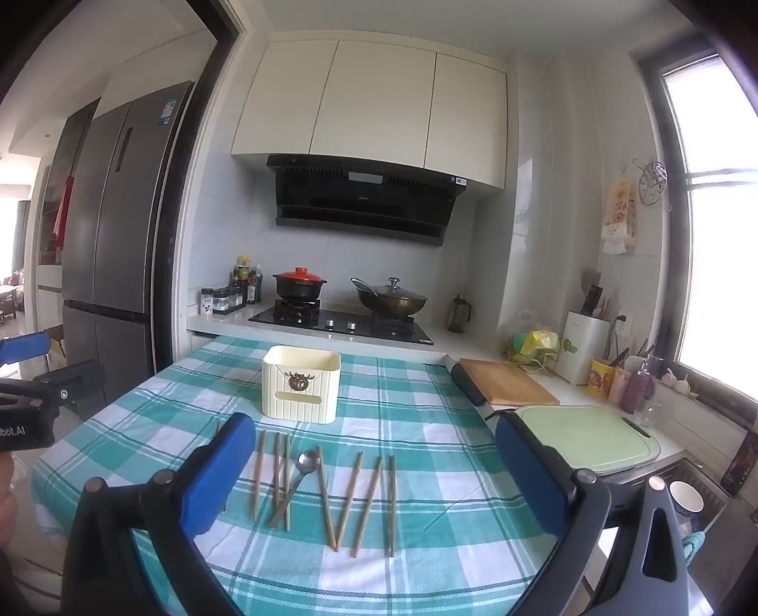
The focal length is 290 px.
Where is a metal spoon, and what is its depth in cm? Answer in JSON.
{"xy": [309, 460], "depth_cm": 44.4}
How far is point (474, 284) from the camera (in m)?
1.431
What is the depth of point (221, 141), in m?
0.926
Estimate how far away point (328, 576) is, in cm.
24.3
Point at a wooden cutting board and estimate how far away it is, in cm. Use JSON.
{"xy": [503, 384], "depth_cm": 73.8}
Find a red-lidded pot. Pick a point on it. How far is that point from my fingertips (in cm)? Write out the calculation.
Where the fingertips would meet: at (376, 408), depth ≈ 12.9 cm
Red-lidded pot: at (298, 285), depth ≈ 122.9 cm
Ahead = object depth - fingertip depth = 122.9 - 12.9 = 110.0 cm
Right of the fingertips ≈ -33.0 cm
Down from the fingertips ≈ -22.1 cm
Straight-line distance = √(ahead² + right² + down²) = √(110.0² + (-33.0)² + (-22.1)²) = 117.0 cm
